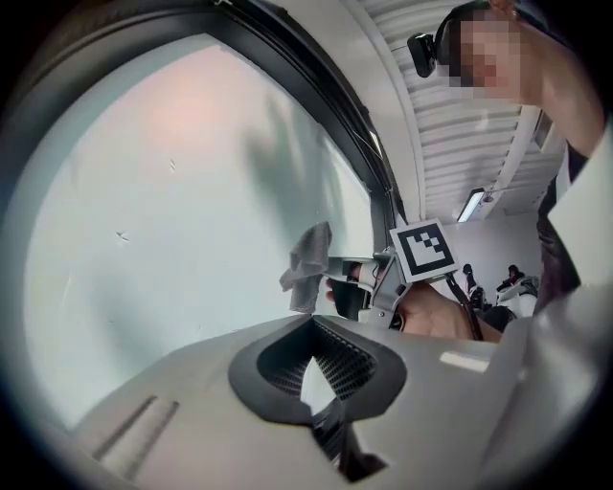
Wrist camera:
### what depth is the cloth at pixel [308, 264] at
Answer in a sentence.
The estimated depth of the cloth at pixel [308, 264] from the camera is 0.175 m.

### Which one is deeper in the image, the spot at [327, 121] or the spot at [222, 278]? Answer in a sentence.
Ranking the spot at [222, 278] and the spot at [327, 121] by depth, the farther comes out as the spot at [327, 121].

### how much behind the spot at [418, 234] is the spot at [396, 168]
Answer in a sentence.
From the viewpoint, the spot at [396, 168] is farther than the spot at [418, 234] by approximately 1.372 m.

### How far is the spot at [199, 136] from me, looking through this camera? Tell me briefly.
The depth of the spot at [199, 136] is 0.124 m.

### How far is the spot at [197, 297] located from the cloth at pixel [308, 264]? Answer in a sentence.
Going straight from the spot at [197, 297] to the cloth at pixel [308, 264] covers 0.125 m.

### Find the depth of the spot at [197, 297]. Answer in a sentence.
Measured from the camera, the spot at [197, 297] is 0.115 m away.

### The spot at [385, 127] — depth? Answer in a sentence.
Measured from the camera, the spot at [385, 127] is 1.035 m away.

